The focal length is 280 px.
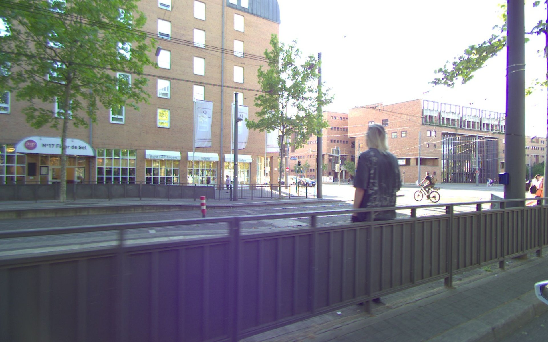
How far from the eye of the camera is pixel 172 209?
1217 centimetres

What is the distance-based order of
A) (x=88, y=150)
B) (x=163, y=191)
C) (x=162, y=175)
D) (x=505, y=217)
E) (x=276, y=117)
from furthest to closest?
(x=162, y=175)
(x=88, y=150)
(x=276, y=117)
(x=163, y=191)
(x=505, y=217)

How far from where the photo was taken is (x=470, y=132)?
7713cm

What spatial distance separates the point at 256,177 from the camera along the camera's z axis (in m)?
33.3

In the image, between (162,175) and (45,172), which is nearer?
(45,172)

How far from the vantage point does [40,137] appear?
20292 millimetres

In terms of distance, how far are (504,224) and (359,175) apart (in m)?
3.14

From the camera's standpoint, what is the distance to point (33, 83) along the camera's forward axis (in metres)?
12.5

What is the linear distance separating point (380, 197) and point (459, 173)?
83660mm

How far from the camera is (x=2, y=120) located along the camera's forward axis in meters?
21.3

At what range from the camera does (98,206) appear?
36.5 feet

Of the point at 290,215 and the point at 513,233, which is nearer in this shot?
the point at 513,233

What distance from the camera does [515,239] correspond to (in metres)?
4.51

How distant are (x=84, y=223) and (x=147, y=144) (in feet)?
63.0

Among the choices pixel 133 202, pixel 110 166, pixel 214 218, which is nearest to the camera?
pixel 214 218

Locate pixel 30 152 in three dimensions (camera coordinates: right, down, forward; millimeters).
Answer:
(-19306, -1565, 22135)

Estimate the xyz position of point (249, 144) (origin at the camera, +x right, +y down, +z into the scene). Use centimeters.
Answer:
(-307, -308, 3179)

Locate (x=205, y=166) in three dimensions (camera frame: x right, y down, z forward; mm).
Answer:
(-7369, -660, 29314)

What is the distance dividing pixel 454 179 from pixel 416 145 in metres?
14.2

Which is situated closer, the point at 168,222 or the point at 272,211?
the point at 168,222

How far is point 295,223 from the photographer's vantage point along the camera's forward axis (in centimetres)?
915

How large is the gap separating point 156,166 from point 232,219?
25793 mm

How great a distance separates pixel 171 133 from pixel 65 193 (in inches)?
589
